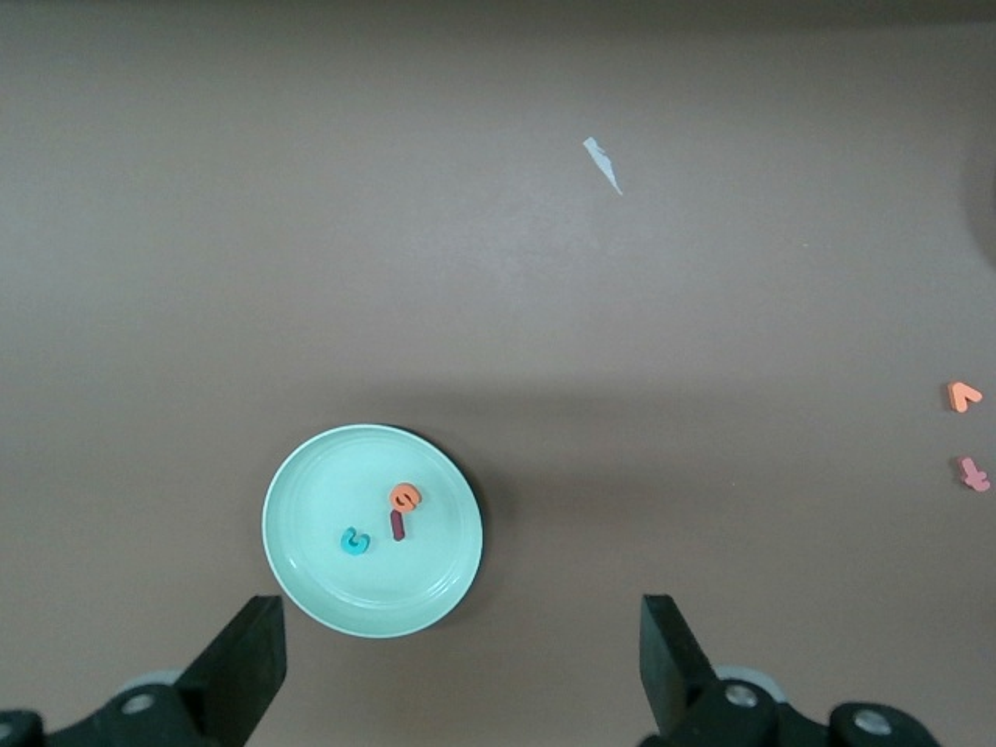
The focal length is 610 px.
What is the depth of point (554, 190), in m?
0.507
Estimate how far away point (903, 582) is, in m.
0.533
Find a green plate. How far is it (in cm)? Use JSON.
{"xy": [392, 590], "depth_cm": 55.5}
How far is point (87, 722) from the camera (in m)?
0.104
